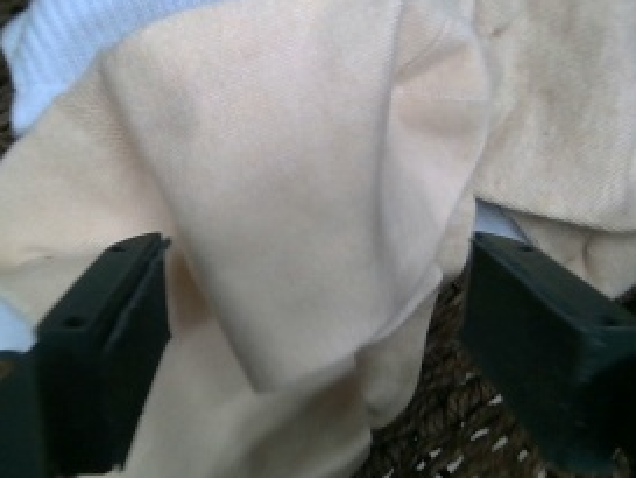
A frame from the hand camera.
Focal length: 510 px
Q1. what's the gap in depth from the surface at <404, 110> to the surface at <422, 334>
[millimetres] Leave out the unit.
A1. 35

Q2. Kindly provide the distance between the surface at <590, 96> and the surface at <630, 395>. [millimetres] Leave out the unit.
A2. 113

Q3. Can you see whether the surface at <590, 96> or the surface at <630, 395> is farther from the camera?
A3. surface at <590, 96>

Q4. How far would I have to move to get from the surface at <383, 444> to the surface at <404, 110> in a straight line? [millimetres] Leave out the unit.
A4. 108

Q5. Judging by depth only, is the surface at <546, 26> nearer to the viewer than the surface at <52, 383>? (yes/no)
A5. No.

